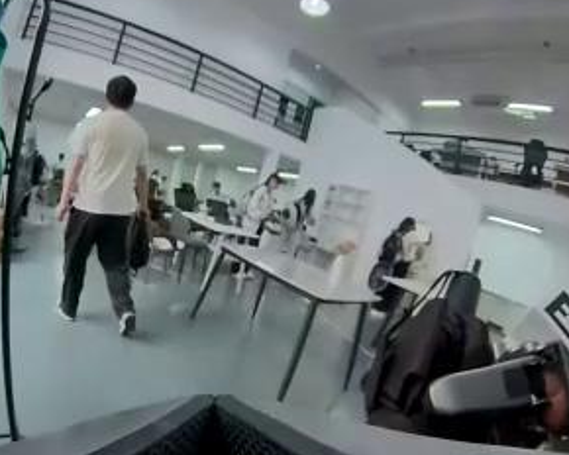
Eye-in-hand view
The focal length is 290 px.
Tell me which of point x=65, y=401 and point x=79, y=271 is more distant from the lens. Answer in a sentence.
That's point x=79, y=271.
In this picture, how far from the camera is point x=261, y=104? Answer in a sentence.
Its depth is about 5998 mm.
Compute the depth difference, point x=97, y=195 minus point x=303, y=448. Answer in a sentence.
Point x=97, y=195 sits 1608 mm further back.
Depth reading at point x=324, y=454? Tell me briefly.
Approximately 66 mm.
Work out how far point x=301, y=454 is from the camera's viewpoint. Answer in a sentence.
It's roughly 65 mm from the lens.
